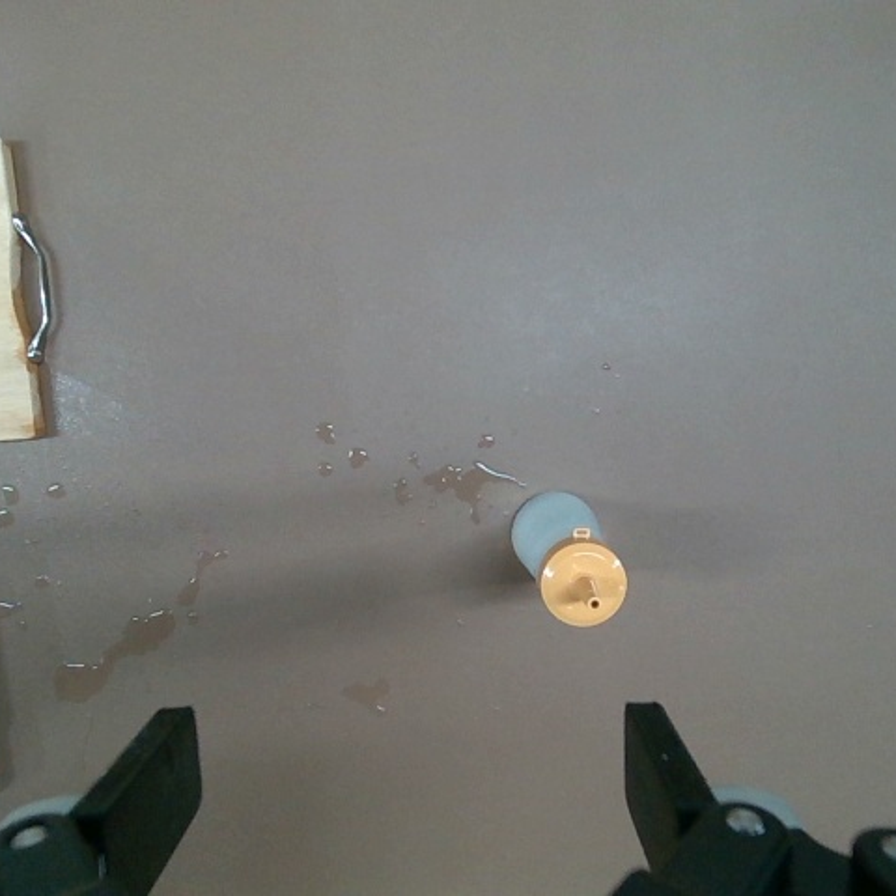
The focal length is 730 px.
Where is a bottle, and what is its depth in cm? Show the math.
Location: (579, 574)
Endpoints: (537, 578), (602, 539)
Size in the image = √((602 − 537)² + (578 − 539)²) = 76 px
Actual size ≈ 4.8 cm
Distance = focal length × actual size / size in the image = 730 × 4.8 / 76 = 46.1 cm
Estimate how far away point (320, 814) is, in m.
0.624
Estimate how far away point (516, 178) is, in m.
0.575
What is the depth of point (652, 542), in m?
0.600
